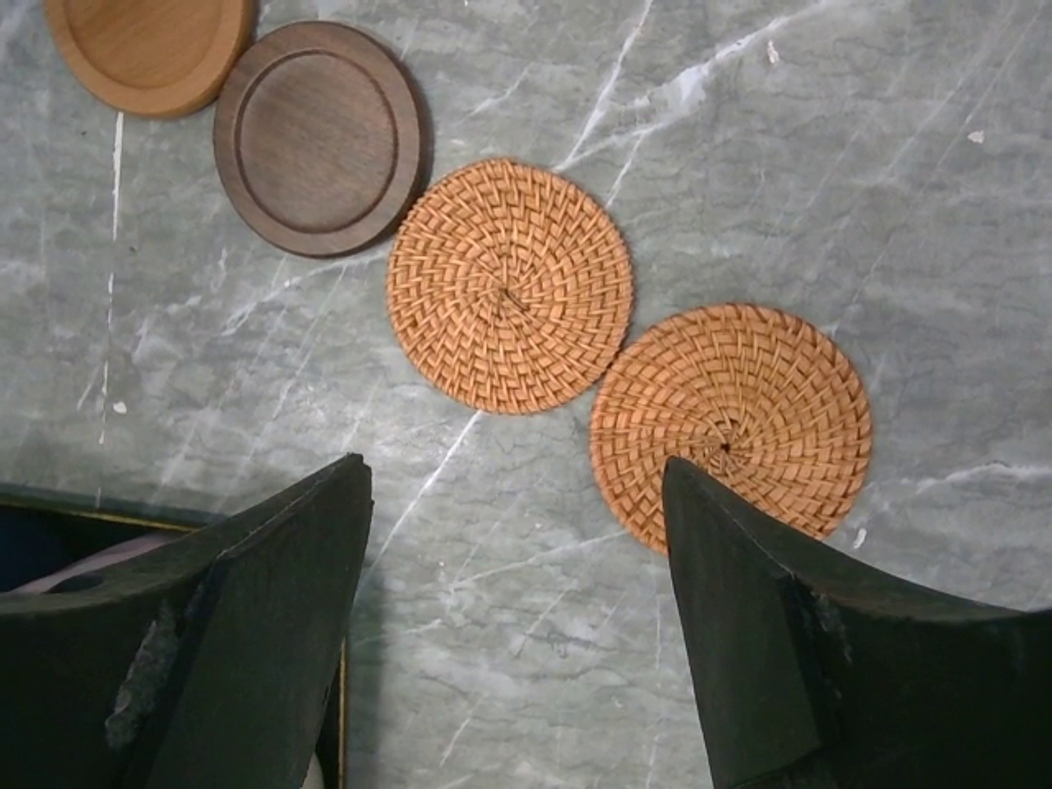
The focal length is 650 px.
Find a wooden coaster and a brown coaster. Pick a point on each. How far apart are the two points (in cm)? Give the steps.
Wooden coaster: pixel (319, 140), depth ~ 25.4 cm
Brown coaster: pixel (740, 390), depth ~ 24.7 cm
Gap across the image ~ 19.1 cm
Depth gap = 25.4 - 24.7 = 0.7 cm
Straight-line distance = sqrt(gap across the image**2 + depth gap**2) = sqrt(19.1**2 + 0.7**2) = 19.1 cm
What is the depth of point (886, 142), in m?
0.229
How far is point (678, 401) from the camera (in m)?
0.252
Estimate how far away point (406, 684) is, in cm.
30.0
